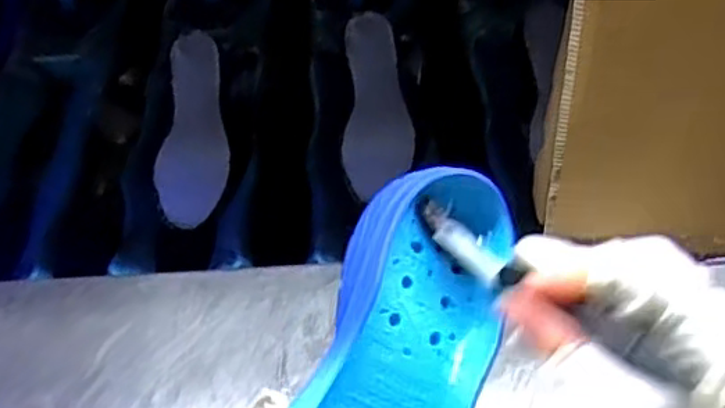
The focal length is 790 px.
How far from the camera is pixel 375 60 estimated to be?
0.862 metres

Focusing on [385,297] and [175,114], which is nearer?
[385,297]

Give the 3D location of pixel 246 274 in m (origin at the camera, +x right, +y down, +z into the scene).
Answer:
(-0.103, 0.062, 0.701)

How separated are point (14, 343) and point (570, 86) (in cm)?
49.2

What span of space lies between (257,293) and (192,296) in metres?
0.058

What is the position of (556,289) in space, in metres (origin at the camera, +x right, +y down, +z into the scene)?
(0.076, 0.034, 0.311)

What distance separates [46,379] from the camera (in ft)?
2.077

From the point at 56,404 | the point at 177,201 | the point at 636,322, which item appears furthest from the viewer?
the point at 177,201

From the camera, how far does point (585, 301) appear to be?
0.992ft

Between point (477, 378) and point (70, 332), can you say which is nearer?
point (477, 378)

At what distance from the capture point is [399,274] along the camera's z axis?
0.367m

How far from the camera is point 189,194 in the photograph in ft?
2.673

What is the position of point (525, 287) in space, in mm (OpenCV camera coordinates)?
(66, 34, 319)

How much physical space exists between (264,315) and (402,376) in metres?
0.322

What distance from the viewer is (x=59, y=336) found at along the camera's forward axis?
66.2cm

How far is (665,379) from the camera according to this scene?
0.910ft

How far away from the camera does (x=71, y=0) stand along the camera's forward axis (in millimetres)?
1082

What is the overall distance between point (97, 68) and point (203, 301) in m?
0.448

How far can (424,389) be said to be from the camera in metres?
0.354

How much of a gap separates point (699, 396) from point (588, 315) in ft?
0.160

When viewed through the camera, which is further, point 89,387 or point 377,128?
point 377,128

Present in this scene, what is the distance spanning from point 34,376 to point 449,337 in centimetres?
41.4

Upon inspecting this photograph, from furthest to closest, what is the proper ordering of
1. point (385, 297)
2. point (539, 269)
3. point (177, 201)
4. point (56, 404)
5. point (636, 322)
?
1. point (177, 201)
2. point (56, 404)
3. point (385, 297)
4. point (539, 269)
5. point (636, 322)
